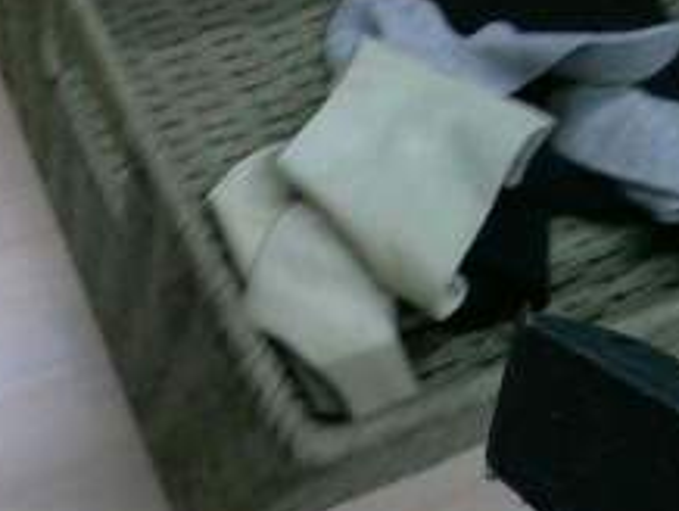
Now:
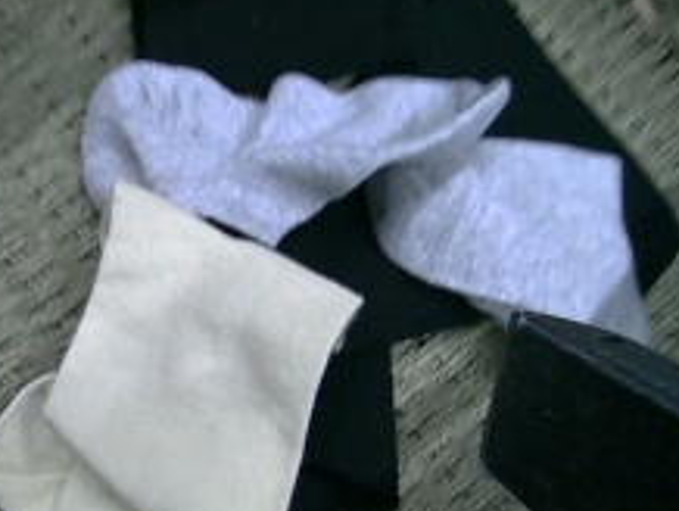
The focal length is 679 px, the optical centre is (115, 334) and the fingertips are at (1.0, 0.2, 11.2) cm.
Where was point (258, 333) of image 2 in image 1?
[466, 126]
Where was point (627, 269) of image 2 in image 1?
out of view
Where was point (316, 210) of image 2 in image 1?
[515, 88]
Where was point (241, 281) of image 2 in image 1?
[455, 98]
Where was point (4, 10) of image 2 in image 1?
out of view
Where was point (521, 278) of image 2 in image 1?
[676, 170]
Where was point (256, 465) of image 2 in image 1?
[451, 209]
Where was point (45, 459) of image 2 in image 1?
[265, 201]
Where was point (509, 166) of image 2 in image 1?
[672, 106]
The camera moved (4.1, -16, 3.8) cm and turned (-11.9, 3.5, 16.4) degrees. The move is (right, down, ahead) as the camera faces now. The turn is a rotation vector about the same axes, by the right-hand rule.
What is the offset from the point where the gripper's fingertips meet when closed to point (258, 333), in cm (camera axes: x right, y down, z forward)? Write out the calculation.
Match in image 1: (466, 126)
Lens distortion: small
With the camera's turn undone = (466, 126) rotated by (11.9, -3.5, -16.4) degrees = (351, -127)
Disparity in y = -127 - 333 = -460 px
Pixels from centre = -127 - 334 = -461 px
Depth = (focal length * move down - pixels from centre * move ahead) / disparity = (679 * (-16) - (-461) * 3.8) / (-460) = (-10864 - (-1751.8)) / (-460) = -9112.2 / (-460) = 19.8 cm
Right of the camera = (x - centre x) * depth / focal length = (258 - 115) * 19.8 / 679 = 4.2 cm
Down from the camera = (y - centre y) * depth / focal length = (333 - 334) * 19.8 / 679 = 0.0 cm
Offset = (right, down, depth) - fingertips = (4.2, 0.0, 19.8) - (1.0, 0.2, 11.2) = (3.2, -0.2, 8.6) cm
Between the fingers? no
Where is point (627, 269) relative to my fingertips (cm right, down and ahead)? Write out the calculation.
Match in image 1: out of view, so can't triangulate
Depth ~ 22.7 cm
Right of the camera ~ 17.3 cm
Down from the camera ~ -2.2 cm
Offset = (right, down, depth) - fingertips = (17.3, -2.2, 22.7) - (1.0, 0.2, 11.2) = (16.3, -2.4, 11.5) cm
Between the fingers? no
